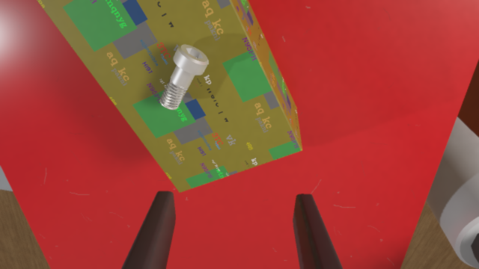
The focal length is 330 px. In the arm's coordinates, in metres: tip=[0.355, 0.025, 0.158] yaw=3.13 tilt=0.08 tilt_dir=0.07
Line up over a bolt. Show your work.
Bolt: pixel (183, 75)
Going straight down, the gripper lands at: (249, 97)
Error right in the image ~ -0.036 m
Error up in the image ~ 0.019 m
Image right, in the arm's axes = (cos(yaw), sin(yaw)) = (cos(3.13), sin(3.13)) = (-1.000, 0.012)
Image up, in the arm's axes = (-sin(yaw), cos(yaw)) = (-0.012, -1.000)
Move = error right * image right + error up * image up = -0.036 * (-1.000, 0.012) + 0.019 * (-0.012, -1.000) = (0.036, -0.019) m
New position = tip + move = (0.355, 0.025) + (0.036, -0.019) = (0.391, 0.006) m
Distance to move = sqrt(0.036**2 + (-0.019)**2) = 0.041 m
Already lined up (within 0.02 m)? 0.041 >= 0.02, so no
